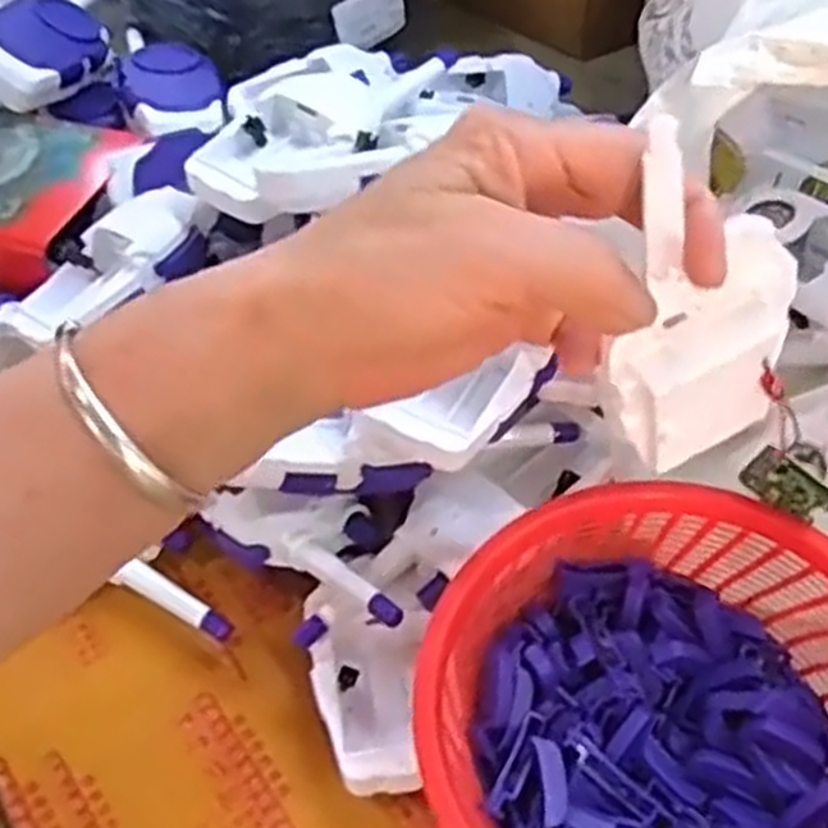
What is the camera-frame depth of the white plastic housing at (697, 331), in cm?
31.2
